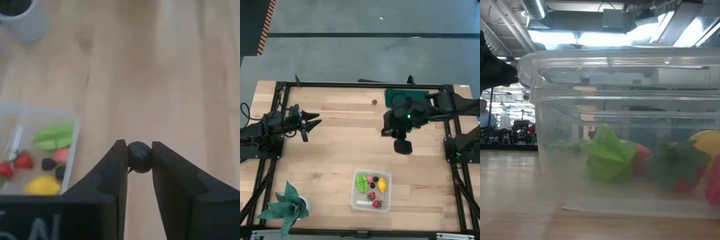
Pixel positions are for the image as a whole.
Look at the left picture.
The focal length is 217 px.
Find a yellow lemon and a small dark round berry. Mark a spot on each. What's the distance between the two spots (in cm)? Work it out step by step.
Yellow lemon: at (40, 185), depth ≈ 35.9 cm
Small dark round berry: at (138, 155), depth ≈ 10.0 cm
Offset across the image ≈ 16.3 cm
Depth offset = 35.9 - 10.0 = 25.9 cm
Straight-line distance = sqrt(offset across the image^2 + depth offset^2) = sqrt(16.3^2 + 25.9^2) = 30.6 cm
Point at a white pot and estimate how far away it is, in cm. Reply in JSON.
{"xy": [21, 16], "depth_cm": 42.9}
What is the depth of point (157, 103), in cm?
44.1
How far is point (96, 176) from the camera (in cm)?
7.1
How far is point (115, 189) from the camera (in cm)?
6.3
